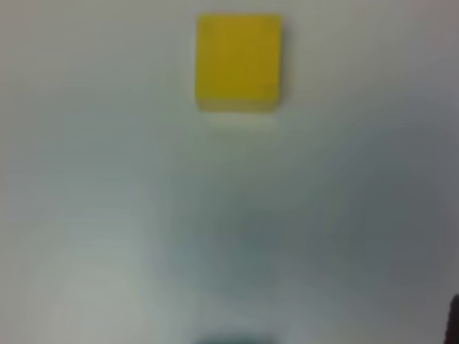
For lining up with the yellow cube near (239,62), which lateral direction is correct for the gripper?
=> Right
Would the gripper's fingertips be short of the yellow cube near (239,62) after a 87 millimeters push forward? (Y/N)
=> Y
